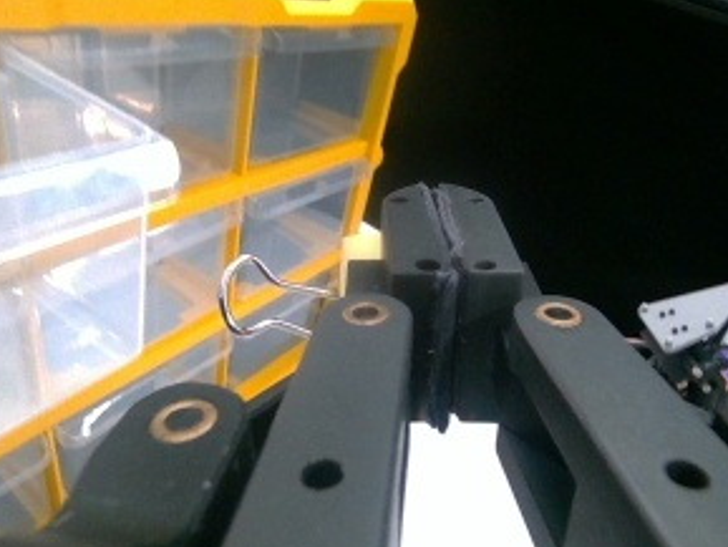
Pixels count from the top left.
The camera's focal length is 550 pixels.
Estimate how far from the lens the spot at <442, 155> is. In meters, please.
Approximately 1.531 meters
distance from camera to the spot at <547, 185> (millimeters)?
Approximately 1395 millimeters
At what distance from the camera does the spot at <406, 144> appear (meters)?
Approximately 1.584 meters
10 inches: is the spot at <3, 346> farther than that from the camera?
Nope
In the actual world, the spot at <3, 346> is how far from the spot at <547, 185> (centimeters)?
Approximately 139.2 centimeters
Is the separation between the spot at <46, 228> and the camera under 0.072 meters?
Nope
